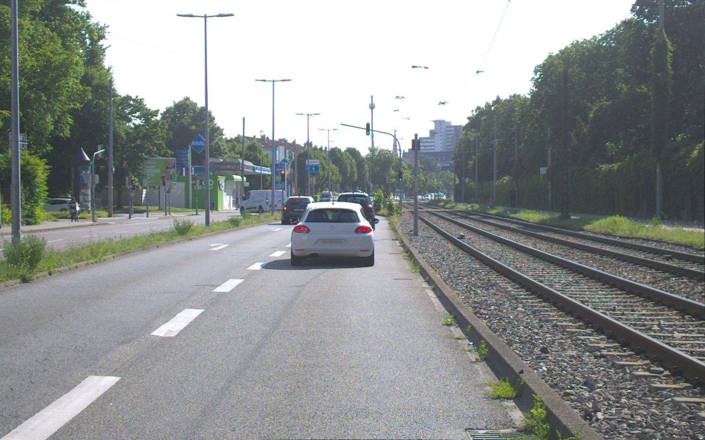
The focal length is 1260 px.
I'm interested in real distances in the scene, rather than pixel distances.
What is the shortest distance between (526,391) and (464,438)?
172 cm

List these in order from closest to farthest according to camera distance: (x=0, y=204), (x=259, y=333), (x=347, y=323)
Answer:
(x=259, y=333), (x=347, y=323), (x=0, y=204)

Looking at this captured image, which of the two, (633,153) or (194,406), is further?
(633,153)

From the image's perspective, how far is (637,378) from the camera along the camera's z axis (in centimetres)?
996

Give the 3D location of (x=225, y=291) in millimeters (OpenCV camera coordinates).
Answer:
(-1920, 1164, 19406)

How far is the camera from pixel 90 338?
13255mm

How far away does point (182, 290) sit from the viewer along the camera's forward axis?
19.4m

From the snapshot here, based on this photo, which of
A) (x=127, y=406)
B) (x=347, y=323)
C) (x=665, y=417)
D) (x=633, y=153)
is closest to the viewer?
(x=665, y=417)

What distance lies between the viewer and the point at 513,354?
11.2 m

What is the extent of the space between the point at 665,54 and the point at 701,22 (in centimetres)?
1103

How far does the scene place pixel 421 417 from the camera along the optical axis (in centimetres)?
879

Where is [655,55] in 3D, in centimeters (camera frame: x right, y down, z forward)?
(1662, -869, 6856)

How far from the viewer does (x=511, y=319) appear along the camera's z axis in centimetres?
1480

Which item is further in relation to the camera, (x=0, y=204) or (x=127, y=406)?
(x=0, y=204)

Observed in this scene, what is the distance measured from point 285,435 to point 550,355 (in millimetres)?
4256

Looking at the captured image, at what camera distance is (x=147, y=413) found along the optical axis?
8.83 m

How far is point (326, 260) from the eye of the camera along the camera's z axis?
85.0ft

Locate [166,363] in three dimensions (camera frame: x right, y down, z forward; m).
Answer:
(-1.65, 1.33, 11.31)

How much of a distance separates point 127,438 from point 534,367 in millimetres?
4014

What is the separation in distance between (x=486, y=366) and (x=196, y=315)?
17.1 ft

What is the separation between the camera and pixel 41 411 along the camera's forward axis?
341 inches

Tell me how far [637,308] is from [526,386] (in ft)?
23.1

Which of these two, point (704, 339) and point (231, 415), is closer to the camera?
point (231, 415)
